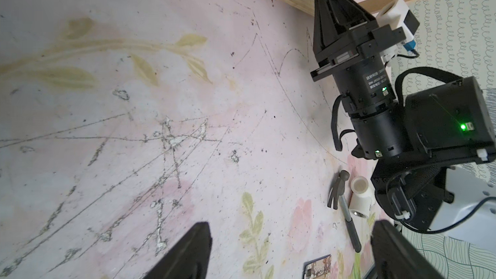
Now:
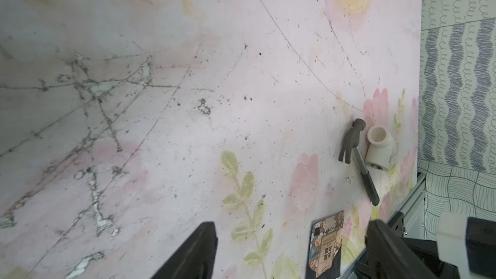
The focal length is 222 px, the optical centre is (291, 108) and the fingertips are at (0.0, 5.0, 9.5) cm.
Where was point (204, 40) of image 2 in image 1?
[240, 107]
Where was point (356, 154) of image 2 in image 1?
[342, 201]
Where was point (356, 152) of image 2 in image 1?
[341, 200]
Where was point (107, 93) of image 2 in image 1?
[178, 145]
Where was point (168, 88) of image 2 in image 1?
[214, 141]
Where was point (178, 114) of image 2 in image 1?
[218, 161]
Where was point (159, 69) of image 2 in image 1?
[211, 128]
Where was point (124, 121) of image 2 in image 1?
[185, 165]
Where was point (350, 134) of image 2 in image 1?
[337, 183]
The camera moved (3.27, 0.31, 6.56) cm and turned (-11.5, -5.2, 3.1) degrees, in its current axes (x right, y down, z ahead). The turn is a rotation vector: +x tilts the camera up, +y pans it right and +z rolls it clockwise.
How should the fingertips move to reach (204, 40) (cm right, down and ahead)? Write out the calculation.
Same point in image 1: (240, 107)
Lens distortion: small
With the camera's turn undone = (240, 107) rotated by (11.5, 5.2, -3.1) degrees = (259, 64)
Parallax in x = 259 - 204 = 55 px
Pixels from centre = 259 - 291 = -32 px
Depth = (focal length × move right - pixels from centre × move ahead) / parallax = (222 × 3.27 - (-32) × 6.56) / 55 = (725.94 - (-209.92)) / 55 = 935.86 / 55 = 17.0 cm
Right of the camera ≈ -6.7 cm
Down from the camera ≈ -4.9 cm
From the fingertips = (right, down, depth) - fingertips = (-6.7, -4.9, 17.0) - (0.0, 5.0, 9.5) = (-6.7, -9.9, 7.5) cm
Between the fingers? no
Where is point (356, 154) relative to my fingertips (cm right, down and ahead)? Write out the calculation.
Same point in image 1: (342, 201)
Lens distortion: small
With the camera's turn undone = (342, 201) rotated by (11.5, 5.2, -3.1) degrees = (364, 150)
Parallax in x = 364 - 356 = 8 px, too small to triangulate
Estimated depth ≈ 33.4 cm
Right of the camera ≈ 9.8 cm
Down from the camera ≈ 6.4 cm
From the fingertips = (right, down, depth) - fingertips = (9.8, 6.4, 33.4) - (0.0, 5.0, 9.5) = (9.8, 1.4, 23.9) cm
Between the fingers? no
